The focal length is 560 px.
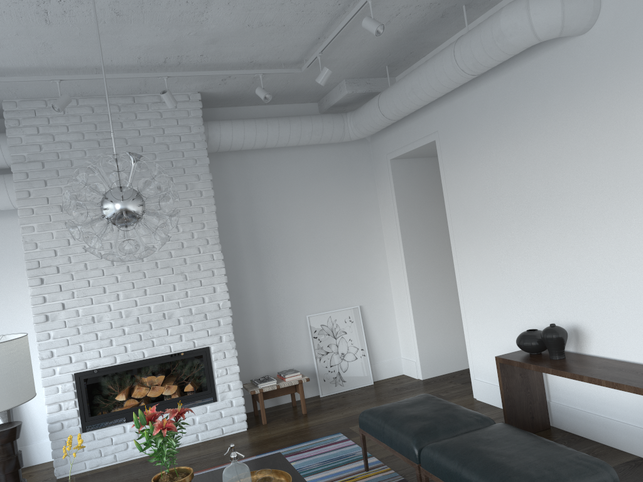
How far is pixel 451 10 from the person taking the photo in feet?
13.8

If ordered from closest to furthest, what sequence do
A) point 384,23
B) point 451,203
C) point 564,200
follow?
1. point 564,200
2. point 384,23
3. point 451,203

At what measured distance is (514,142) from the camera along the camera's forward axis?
422 centimetres

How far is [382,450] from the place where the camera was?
4.24 m

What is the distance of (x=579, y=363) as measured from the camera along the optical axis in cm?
360

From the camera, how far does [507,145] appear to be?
169 inches

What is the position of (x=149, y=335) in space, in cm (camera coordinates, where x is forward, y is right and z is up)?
(497, -153, -84)

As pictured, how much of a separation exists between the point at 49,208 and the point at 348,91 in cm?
298

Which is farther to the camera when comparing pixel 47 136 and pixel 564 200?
pixel 47 136

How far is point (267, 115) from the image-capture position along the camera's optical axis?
6089 mm

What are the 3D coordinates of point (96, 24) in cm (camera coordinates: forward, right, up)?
(279, -113, 109)

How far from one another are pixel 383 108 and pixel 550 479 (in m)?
3.57

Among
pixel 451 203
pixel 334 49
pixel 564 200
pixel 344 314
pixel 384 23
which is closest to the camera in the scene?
pixel 564 200

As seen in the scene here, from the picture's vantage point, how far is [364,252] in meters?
6.39

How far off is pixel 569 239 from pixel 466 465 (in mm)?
1867

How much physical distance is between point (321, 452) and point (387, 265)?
2.62m

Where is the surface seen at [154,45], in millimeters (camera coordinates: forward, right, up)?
(4028, -1211, 1415)

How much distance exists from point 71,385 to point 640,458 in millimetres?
4316

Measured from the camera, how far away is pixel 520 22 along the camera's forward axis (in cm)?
346

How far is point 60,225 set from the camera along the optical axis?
478 cm

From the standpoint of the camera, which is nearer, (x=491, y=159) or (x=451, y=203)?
(x=491, y=159)

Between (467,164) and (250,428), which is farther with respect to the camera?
(250,428)

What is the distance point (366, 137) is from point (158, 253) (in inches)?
110
